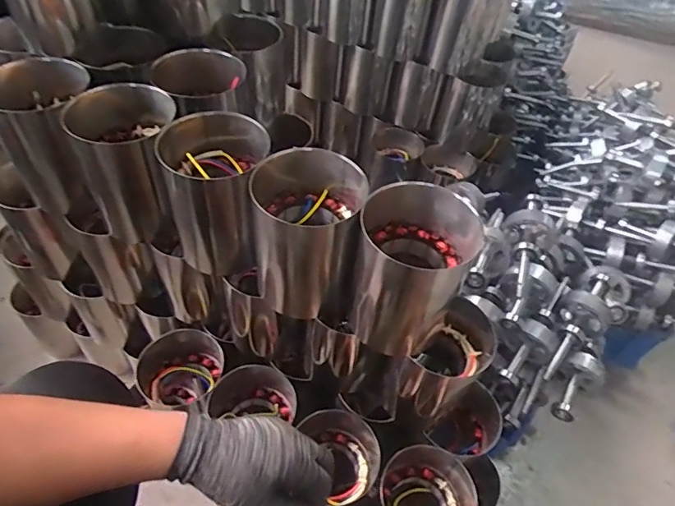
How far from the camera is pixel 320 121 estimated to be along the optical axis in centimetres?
123.6

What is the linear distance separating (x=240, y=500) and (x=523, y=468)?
725mm

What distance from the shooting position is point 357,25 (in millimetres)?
1041

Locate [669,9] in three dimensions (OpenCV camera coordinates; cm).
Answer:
(148.3, -108.7, 216.4)

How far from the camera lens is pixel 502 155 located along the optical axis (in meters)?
1.154

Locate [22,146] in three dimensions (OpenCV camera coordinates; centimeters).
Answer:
(-37.9, -12.8, 58.3)

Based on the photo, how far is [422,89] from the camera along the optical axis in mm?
1076

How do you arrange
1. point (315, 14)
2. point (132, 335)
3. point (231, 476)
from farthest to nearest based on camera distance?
point (315, 14)
point (132, 335)
point (231, 476)

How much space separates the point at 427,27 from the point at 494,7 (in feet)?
0.431

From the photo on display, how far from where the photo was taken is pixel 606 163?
995 millimetres

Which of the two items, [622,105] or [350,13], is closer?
[350,13]

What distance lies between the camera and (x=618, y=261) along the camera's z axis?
91.4 cm

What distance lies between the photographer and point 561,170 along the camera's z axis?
110.6cm

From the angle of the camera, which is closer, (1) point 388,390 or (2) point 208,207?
(2) point 208,207

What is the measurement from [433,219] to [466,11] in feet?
1.923

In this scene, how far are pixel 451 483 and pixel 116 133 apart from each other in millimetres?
652

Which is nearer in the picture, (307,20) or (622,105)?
(307,20)

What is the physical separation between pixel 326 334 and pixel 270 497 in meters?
0.257

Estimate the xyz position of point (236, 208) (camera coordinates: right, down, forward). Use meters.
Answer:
(-0.117, -0.052, 0.562)

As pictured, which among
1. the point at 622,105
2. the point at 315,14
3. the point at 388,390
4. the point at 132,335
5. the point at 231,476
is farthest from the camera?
the point at 622,105

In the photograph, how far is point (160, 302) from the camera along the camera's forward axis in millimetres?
775

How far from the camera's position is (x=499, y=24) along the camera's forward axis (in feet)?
3.364

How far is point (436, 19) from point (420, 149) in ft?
0.870
